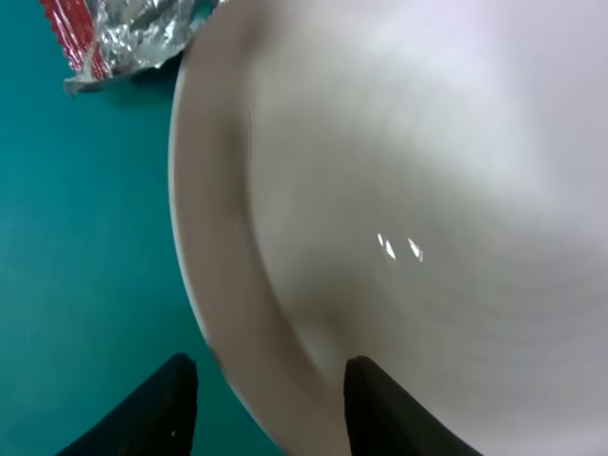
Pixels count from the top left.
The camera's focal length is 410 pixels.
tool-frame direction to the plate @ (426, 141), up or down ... Up.
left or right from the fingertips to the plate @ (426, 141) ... Right.
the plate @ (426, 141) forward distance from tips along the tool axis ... 4 cm.
